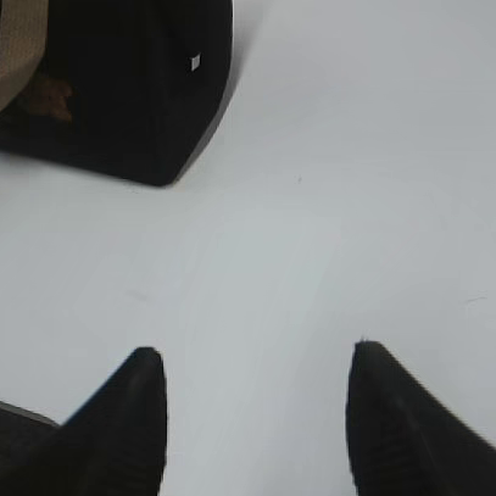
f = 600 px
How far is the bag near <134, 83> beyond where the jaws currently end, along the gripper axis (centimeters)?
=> ~29.5cm
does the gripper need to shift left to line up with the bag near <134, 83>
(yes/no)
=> yes
